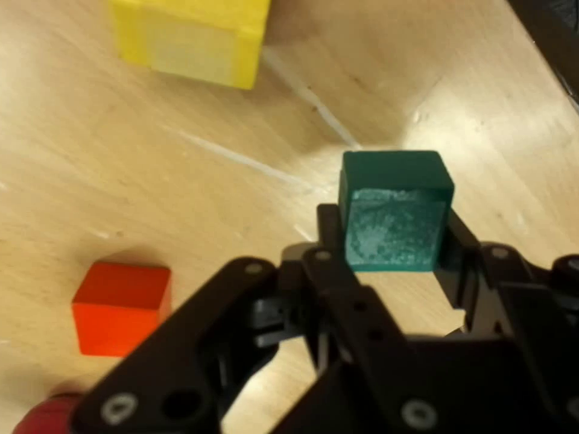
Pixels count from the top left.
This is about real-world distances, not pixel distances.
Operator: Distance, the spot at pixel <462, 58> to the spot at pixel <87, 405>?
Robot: 6.0 inches
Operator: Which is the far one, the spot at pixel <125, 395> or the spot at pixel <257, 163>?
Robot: the spot at pixel <257, 163>
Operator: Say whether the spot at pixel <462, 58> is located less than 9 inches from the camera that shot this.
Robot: yes
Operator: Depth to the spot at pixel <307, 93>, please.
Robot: 6.5 inches
